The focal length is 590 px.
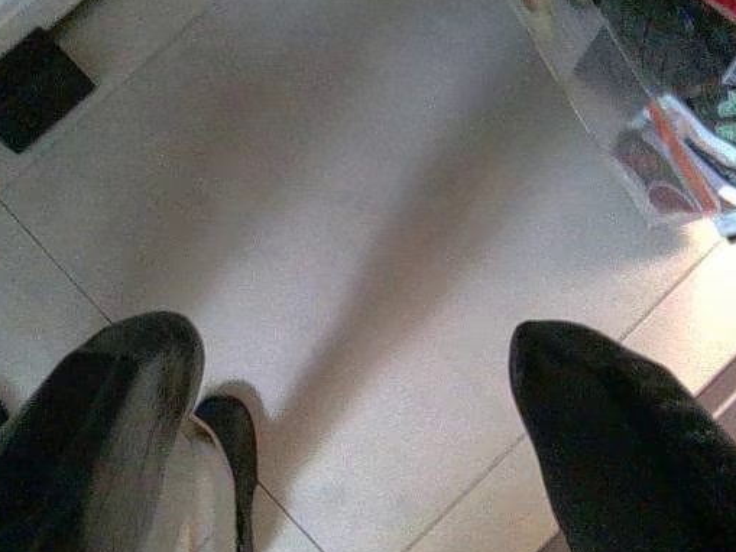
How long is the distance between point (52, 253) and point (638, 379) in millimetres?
643

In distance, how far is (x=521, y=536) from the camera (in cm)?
62.3

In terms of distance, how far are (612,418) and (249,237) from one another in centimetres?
56.7

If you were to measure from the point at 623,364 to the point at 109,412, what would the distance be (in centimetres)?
6.4

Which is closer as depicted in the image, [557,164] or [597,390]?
[597,390]

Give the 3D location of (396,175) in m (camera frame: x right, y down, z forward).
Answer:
(0.029, -0.106, 0.623)

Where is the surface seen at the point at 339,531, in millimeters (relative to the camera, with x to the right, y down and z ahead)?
(-32, 273, 619)

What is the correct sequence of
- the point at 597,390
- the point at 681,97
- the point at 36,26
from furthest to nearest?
the point at 36,26, the point at 681,97, the point at 597,390

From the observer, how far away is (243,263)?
0.615 m

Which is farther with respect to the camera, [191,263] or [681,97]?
[191,263]

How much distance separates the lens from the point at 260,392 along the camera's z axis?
615 mm

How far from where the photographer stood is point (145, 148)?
0.607 meters

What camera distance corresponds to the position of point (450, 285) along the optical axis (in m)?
0.626

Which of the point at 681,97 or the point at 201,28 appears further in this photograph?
the point at 201,28

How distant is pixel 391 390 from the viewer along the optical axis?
620 mm

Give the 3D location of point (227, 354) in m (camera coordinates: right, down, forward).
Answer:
(-0.150, 0.084, 0.616)

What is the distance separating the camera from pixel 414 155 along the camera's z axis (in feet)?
2.045

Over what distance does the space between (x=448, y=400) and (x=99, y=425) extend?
1.909 ft

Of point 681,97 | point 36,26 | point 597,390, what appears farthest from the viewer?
point 36,26

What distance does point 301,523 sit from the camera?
613mm

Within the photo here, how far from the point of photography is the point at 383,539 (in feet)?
2.032

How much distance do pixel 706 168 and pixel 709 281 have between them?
0.259 meters

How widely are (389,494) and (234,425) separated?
18.1cm
